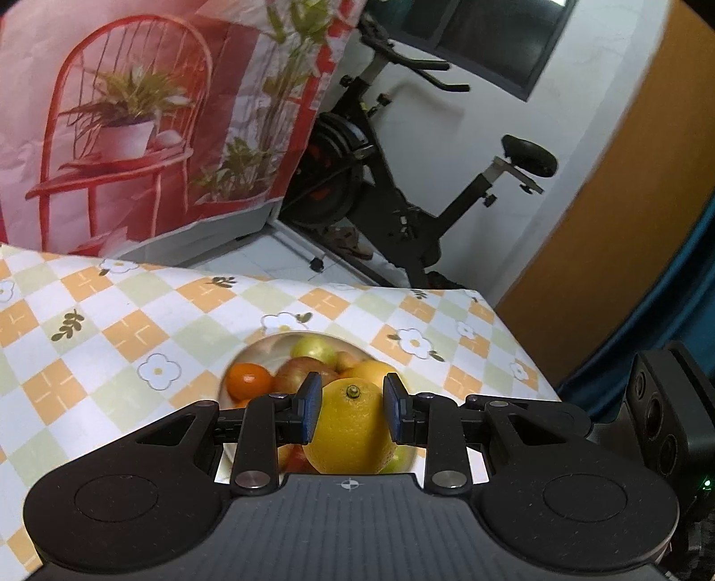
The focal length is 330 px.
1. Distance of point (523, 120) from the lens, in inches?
42.3
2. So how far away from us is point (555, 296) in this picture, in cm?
77.6
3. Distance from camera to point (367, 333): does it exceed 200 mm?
Yes.
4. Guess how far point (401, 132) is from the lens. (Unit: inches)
52.7
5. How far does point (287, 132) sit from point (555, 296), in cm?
98.2
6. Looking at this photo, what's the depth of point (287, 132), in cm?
101.8
